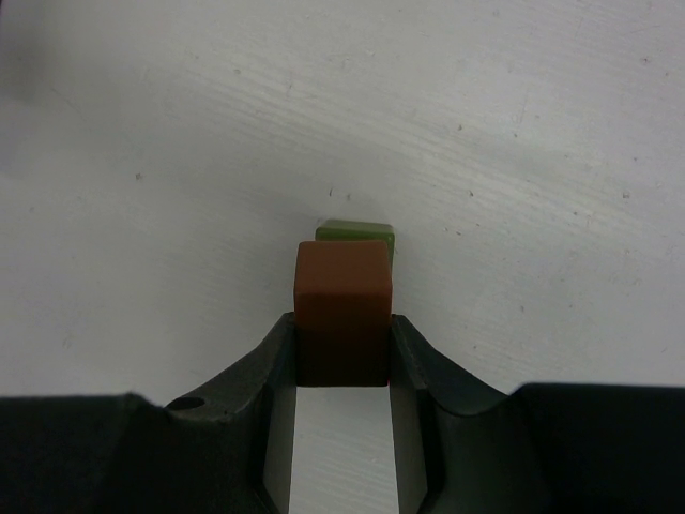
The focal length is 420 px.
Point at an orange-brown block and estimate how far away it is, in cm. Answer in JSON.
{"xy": [344, 278], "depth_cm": 12.9}
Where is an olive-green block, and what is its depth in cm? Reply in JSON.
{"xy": [334, 229], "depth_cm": 16.0}
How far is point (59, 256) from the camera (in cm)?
19.9
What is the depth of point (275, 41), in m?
0.172
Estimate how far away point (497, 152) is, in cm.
17.3
